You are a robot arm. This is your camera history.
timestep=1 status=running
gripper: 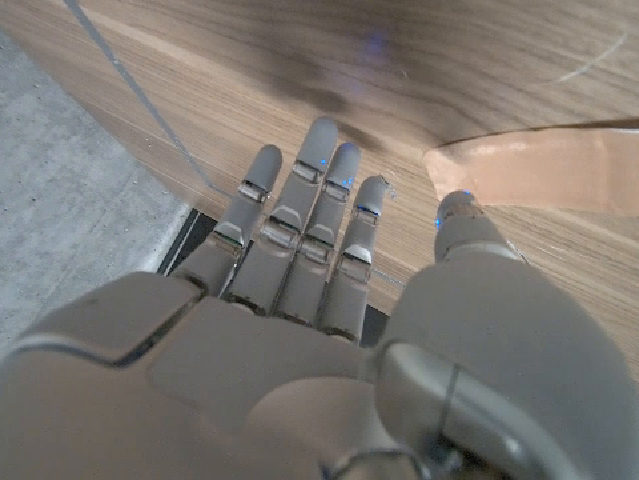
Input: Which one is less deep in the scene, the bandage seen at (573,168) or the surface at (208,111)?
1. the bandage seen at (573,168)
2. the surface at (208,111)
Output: 1. the bandage seen at (573,168)
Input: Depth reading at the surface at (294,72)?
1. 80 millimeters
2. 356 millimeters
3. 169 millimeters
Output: 3. 169 millimeters
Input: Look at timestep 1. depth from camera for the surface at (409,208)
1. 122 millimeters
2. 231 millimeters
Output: 2. 231 millimeters
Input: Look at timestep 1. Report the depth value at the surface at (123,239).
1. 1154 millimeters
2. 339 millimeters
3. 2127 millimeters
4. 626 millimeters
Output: 4. 626 millimeters
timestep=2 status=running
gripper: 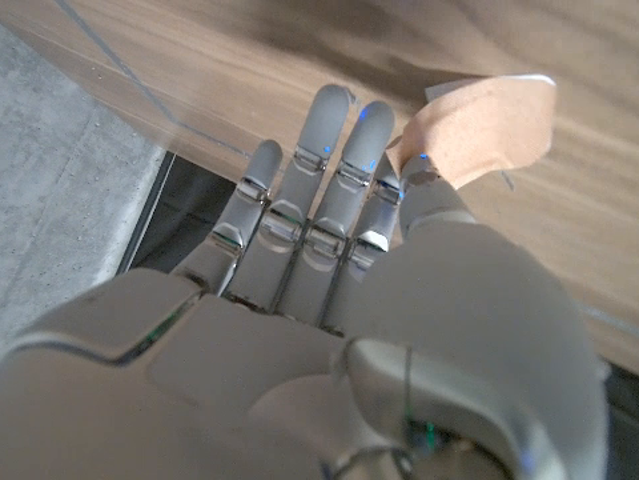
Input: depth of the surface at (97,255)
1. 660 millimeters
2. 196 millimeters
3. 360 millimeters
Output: 1. 660 millimeters
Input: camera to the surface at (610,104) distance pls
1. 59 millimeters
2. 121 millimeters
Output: 2. 121 millimeters
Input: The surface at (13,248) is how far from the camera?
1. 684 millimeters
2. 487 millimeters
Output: 2. 487 millimeters
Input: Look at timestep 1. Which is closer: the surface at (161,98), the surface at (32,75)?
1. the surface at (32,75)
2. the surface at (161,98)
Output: 2. the surface at (161,98)
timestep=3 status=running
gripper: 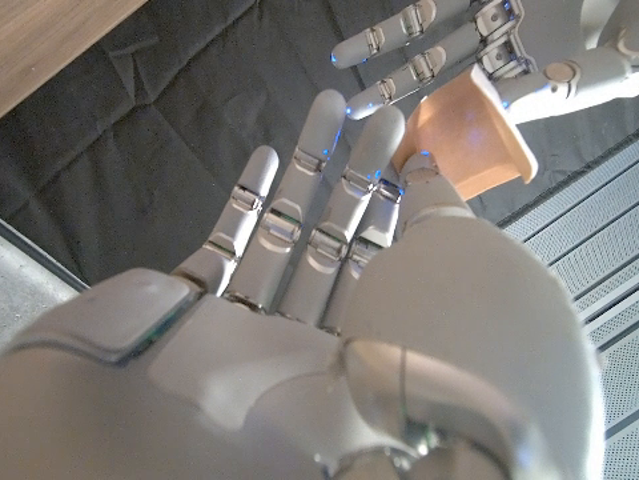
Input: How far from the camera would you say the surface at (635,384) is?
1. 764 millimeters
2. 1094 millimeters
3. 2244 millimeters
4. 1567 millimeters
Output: 2. 1094 millimeters
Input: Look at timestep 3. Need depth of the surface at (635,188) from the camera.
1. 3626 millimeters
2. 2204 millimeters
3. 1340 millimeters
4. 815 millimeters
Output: 3. 1340 millimeters
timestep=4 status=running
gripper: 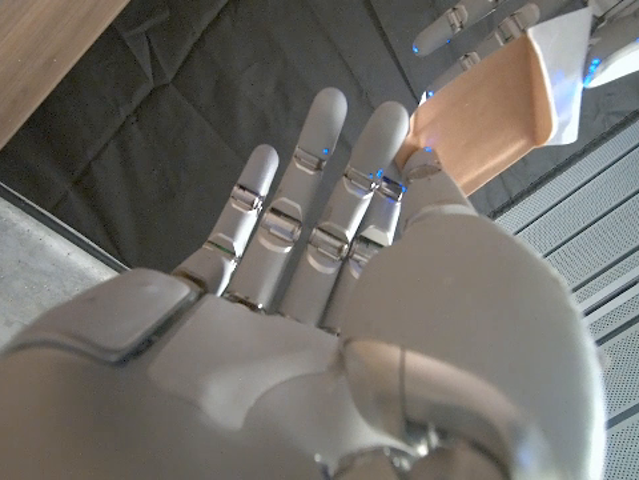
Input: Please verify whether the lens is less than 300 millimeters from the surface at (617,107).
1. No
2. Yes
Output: 1. No
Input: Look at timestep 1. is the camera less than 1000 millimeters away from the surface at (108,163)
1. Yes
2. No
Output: 1. Yes
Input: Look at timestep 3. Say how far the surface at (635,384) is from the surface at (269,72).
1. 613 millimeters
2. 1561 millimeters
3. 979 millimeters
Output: 2. 1561 millimeters
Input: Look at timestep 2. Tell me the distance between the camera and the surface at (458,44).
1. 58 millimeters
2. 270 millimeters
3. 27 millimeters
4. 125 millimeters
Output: 4. 125 millimeters
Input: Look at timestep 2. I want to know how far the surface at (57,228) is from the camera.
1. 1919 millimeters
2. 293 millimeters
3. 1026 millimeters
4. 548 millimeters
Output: 4. 548 millimeters
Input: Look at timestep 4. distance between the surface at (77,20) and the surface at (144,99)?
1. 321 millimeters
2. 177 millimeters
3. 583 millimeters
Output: 2. 177 millimeters
